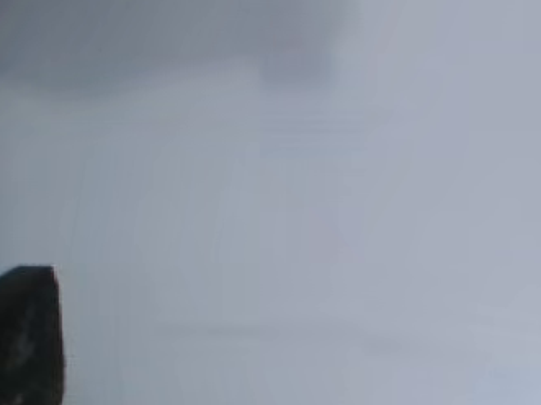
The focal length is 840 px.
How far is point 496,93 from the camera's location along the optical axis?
318 millimetres

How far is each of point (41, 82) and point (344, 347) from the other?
5.88 inches

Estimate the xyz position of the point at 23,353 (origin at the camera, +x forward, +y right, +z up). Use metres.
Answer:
(0.115, -0.031, -0.019)

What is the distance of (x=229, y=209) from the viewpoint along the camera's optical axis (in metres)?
0.319

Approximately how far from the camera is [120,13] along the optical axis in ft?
1.056

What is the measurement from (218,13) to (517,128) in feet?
0.407

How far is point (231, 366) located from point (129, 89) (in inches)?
4.31

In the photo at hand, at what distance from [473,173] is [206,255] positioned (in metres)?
0.105

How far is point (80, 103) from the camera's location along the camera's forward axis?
322mm

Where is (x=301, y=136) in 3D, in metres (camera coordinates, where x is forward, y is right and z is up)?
(0.319, 0.012, 0.025)

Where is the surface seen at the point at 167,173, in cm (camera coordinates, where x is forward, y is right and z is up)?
(32.0, -3.8, 1.1)

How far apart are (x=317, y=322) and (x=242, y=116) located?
8.2cm

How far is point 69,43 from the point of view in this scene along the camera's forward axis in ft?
1.058

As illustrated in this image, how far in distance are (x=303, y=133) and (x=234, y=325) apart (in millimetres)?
75

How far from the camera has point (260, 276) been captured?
31.7cm

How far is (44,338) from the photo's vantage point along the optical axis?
4.76 inches

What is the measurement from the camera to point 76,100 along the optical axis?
0.323 meters

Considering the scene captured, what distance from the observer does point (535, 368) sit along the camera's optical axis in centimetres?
31.1
